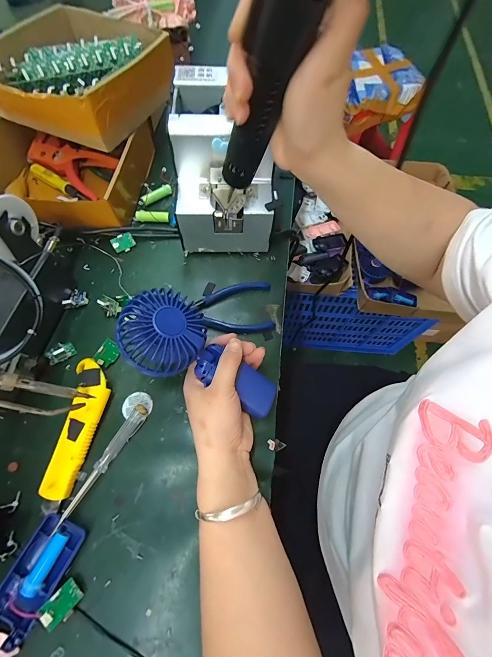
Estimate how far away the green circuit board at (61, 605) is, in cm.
25.7
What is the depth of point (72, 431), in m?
0.306
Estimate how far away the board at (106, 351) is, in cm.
35.3
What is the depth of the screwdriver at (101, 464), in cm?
30.7
